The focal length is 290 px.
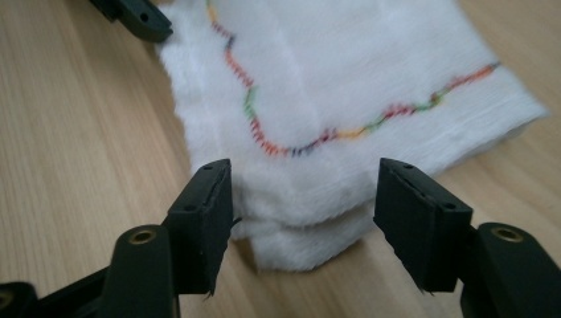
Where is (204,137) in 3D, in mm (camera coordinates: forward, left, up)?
(111, 29, 8)

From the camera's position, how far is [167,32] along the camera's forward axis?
13.3 centimetres

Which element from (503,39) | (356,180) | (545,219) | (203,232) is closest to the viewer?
(203,232)

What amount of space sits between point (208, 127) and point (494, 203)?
0.127 metres

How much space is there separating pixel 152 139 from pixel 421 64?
12.9 centimetres

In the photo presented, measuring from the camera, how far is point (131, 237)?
0.061 meters

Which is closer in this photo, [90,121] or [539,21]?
[90,121]

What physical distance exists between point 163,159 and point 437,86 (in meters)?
0.127

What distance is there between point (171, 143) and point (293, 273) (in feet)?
0.259

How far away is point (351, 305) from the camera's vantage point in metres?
0.107

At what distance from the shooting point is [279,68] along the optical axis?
13.5 centimetres

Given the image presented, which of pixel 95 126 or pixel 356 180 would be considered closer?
pixel 356 180

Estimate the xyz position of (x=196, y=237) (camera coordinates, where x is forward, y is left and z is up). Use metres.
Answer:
(0.065, 0.019, -0.018)

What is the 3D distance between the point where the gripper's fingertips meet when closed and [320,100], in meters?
0.031

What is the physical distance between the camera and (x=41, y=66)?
0.151m

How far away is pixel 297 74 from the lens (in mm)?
126

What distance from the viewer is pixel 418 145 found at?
0.102m

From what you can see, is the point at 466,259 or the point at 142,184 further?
the point at 142,184

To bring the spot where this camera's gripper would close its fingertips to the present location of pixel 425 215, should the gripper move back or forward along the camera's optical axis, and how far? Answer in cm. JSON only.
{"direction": "back", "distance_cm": 4.3}

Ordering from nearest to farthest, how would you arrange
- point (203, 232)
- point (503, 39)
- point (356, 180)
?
point (203, 232), point (356, 180), point (503, 39)

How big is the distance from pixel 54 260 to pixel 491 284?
14.1cm

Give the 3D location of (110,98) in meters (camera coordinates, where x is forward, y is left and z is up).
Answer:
(0.143, 0.085, 0.030)

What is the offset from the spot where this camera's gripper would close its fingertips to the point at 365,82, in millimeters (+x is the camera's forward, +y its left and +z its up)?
(15, -29, 40)

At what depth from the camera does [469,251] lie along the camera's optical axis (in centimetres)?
6.5

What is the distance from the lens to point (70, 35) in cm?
16.1

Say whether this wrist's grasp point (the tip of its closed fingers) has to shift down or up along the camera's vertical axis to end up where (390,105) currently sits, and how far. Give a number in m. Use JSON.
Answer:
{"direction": "up", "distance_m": 0.028}

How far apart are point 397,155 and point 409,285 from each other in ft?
0.171
